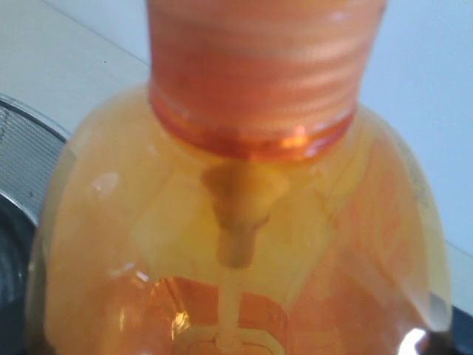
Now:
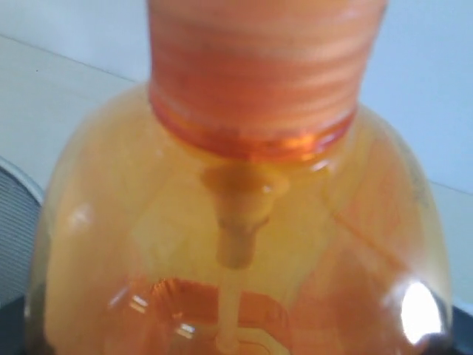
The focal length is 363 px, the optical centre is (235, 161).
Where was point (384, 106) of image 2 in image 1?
[430, 165]
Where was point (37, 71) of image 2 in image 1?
[104, 62]
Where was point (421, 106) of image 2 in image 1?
[467, 173]
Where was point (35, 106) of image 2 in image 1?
[97, 94]
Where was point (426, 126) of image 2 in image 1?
[468, 194]
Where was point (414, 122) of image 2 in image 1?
[457, 187]
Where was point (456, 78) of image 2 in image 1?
out of view
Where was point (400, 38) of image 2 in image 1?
[461, 103]
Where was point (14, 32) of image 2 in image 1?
[90, 21]
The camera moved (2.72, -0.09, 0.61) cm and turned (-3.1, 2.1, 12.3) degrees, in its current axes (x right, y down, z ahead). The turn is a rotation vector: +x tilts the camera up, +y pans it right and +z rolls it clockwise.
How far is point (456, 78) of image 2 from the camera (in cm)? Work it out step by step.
Match in image 1: out of view, so can't triangulate
Depth by eye ≈ 34.7 cm
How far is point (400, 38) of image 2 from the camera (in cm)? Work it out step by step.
Match in image 1: (461, 103)
Lens distortion: small
Corrected for the turn = (461, 103) rotated by (3.1, -2.1, -12.3) degrees = (427, 39)
Disparity in x = 427 − 400 = 27 px
Pixels from centre = 427 − 235 = 192 px
Depth = (focal length × move right − pixels from centre × move ahead) ÷ disparity = (363 × 2.72 − 192 × 0.61) ÷ 27 = (987.36 − 117.12) ÷ 27 = 870.24 ÷ 27 = 32.2 cm
